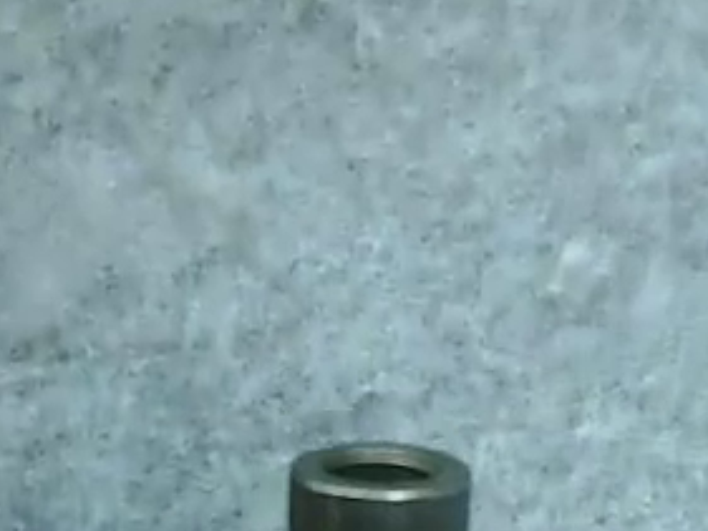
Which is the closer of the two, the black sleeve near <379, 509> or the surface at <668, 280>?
The black sleeve near <379, 509> is closest.
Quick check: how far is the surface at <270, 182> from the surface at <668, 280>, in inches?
It's about 2.8 in.
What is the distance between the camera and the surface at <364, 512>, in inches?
Maybe 4.0 in.
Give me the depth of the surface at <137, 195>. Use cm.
21.1 cm.
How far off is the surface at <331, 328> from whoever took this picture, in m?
The surface at <331, 328> sits about 0.197 m away.
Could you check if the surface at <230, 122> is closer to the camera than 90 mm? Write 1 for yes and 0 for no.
0
